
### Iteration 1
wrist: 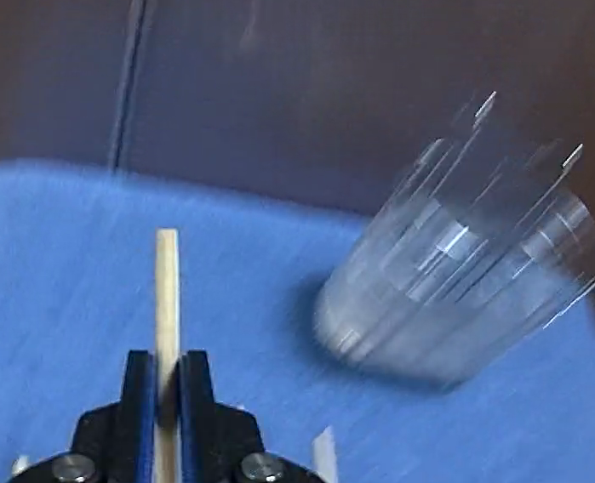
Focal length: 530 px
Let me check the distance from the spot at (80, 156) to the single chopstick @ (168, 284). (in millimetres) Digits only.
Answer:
283
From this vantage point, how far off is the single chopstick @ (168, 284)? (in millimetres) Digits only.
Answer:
129
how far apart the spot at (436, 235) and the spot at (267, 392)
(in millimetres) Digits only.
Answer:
138

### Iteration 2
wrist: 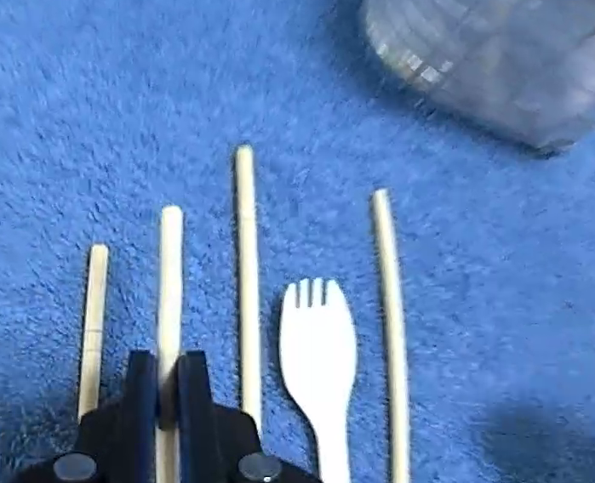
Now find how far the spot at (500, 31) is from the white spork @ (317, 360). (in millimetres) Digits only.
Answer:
140

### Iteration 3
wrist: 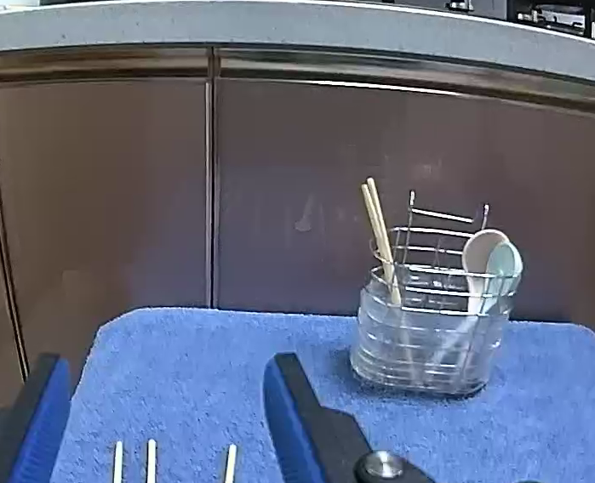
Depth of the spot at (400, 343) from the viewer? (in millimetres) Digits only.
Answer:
456
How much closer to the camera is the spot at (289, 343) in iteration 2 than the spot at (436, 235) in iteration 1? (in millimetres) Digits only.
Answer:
130
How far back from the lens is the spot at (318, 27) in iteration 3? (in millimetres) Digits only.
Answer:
472
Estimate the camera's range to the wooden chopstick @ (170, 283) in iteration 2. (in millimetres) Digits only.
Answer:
160
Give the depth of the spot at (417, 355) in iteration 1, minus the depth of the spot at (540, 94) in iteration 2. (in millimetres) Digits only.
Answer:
137
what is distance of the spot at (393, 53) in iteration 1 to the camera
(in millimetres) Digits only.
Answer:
333
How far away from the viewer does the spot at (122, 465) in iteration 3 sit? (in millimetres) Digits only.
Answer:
363
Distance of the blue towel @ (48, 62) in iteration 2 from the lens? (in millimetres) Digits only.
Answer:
175
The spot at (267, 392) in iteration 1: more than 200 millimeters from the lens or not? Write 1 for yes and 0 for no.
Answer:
1
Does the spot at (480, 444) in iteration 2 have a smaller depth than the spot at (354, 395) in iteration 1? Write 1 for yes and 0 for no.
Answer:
1
